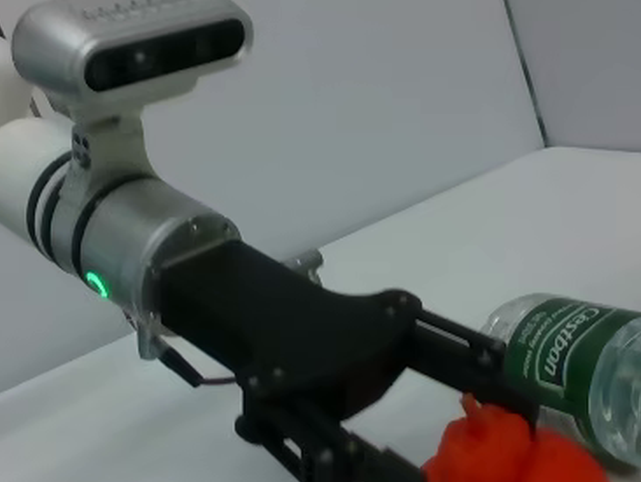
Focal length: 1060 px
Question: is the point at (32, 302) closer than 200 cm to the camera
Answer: Yes

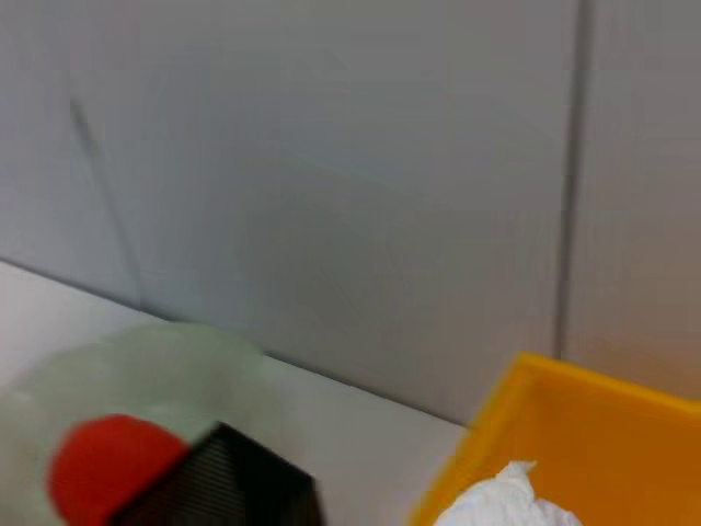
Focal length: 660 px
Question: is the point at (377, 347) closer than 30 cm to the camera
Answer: No

